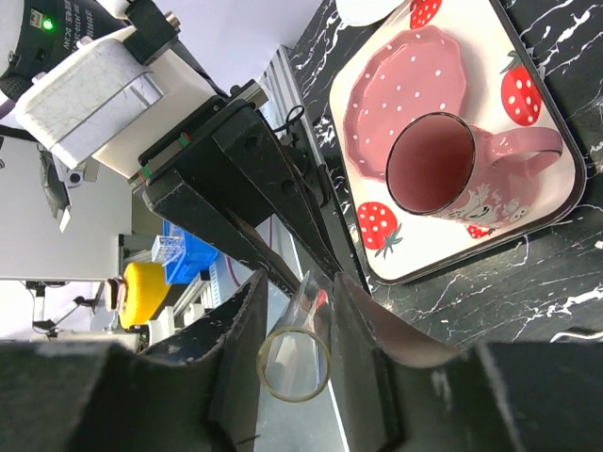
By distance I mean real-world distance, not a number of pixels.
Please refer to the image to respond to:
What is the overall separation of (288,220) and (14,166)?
2.581 m

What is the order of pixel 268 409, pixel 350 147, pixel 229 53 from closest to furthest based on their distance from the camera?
pixel 350 147 → pixel 268 409 → pixel 229 53

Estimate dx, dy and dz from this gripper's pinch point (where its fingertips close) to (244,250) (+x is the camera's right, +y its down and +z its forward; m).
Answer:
(-0.030, -0.009, 0.047)

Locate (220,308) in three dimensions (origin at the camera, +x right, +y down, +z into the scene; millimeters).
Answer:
(-23, 22, 102)

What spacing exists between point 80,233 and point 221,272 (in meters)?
1.759

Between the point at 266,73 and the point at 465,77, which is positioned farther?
the point at 266,73

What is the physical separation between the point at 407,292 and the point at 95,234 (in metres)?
2.321

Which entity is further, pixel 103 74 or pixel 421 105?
pixel 421 105

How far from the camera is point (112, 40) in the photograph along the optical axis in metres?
0.114

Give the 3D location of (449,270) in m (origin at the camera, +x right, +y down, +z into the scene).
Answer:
(0.162, 0.046, 0.413)

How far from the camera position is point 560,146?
10.07 inches

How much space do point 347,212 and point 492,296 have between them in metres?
0.249

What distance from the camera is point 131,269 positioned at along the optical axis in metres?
1.906

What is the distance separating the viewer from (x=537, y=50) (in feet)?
1.176

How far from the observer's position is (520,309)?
34.7cm

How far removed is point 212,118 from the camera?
0.169 metres

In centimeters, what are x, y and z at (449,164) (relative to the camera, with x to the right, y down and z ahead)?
(13.8, -6.3, 35.1)

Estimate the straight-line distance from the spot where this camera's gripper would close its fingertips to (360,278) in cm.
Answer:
39.1

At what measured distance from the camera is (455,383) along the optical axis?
0.114 feet

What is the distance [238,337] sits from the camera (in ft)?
0.270

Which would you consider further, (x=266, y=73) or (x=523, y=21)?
(x=266, y=73)

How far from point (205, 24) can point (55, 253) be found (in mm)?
1965

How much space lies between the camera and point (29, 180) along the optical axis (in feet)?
7.043

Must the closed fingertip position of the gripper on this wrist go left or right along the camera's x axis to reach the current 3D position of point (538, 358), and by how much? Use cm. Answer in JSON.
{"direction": "right", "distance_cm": 2.3}

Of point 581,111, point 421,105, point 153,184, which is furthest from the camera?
point 421,105

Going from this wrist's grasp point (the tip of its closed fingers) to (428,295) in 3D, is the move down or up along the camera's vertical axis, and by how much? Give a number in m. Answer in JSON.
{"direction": "down", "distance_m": 0.057}

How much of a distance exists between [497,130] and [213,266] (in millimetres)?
762
